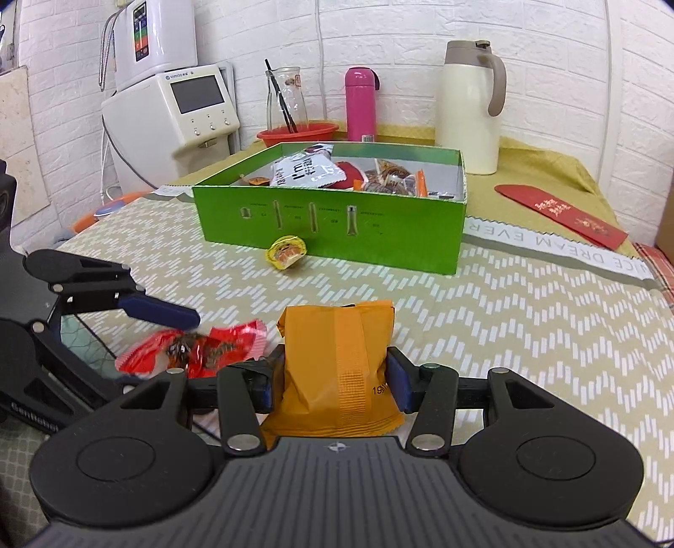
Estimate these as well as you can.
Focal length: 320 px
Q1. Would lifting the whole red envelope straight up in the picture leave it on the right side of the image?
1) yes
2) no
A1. 1) yes

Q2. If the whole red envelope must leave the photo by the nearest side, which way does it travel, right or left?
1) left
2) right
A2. 2) right

